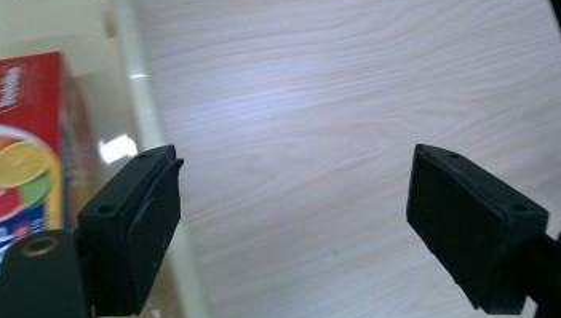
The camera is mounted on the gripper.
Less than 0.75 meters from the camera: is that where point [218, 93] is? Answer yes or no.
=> yes
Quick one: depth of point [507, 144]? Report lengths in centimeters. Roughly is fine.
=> around 41 centimeters
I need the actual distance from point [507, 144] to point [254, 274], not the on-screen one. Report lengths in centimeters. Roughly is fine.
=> around 33 centimeters
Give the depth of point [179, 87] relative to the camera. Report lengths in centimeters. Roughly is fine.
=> around 31 centimeters
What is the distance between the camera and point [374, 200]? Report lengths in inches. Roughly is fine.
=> around 14 inches
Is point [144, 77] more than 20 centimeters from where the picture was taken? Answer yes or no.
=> yes
